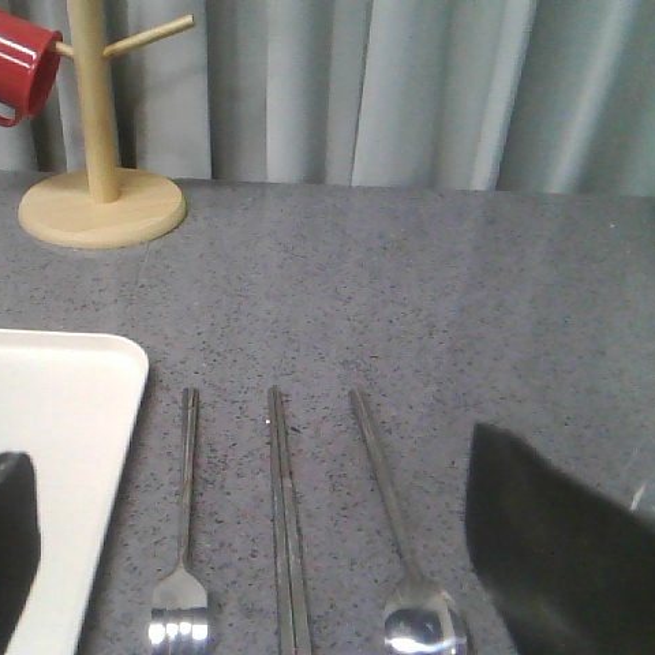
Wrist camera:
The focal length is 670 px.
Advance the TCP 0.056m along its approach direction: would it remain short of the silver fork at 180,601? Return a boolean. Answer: True
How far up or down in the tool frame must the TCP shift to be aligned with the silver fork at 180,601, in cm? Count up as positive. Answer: -15.3
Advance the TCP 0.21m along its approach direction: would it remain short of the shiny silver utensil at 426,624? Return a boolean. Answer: False
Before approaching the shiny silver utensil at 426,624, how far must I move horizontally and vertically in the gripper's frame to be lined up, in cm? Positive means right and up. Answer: [7.5, -16.0]
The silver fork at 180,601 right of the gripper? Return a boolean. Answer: False
